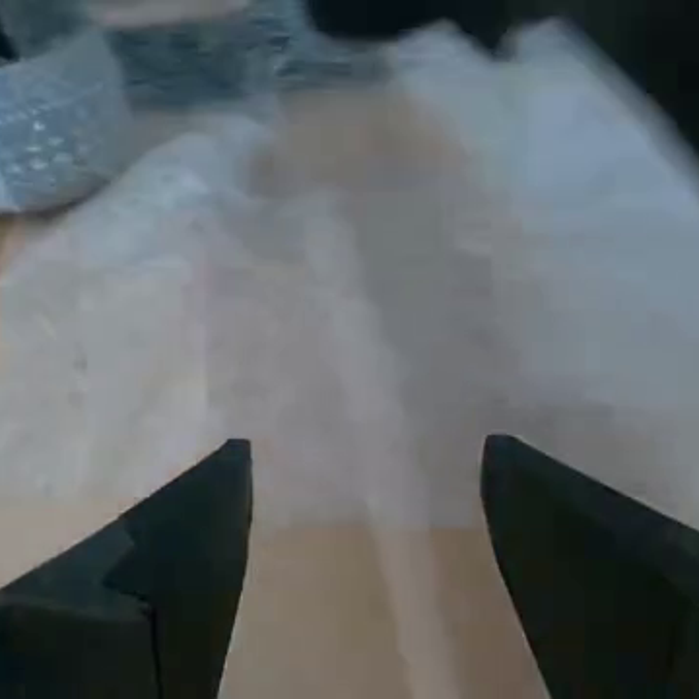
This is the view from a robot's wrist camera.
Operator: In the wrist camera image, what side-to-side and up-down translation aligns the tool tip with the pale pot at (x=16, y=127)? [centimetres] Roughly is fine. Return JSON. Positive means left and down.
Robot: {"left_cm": 13, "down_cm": -5}
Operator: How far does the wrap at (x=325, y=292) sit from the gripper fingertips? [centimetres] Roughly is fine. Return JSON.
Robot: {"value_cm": 14}
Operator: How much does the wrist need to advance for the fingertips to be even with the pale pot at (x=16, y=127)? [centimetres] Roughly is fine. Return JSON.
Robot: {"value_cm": 18}
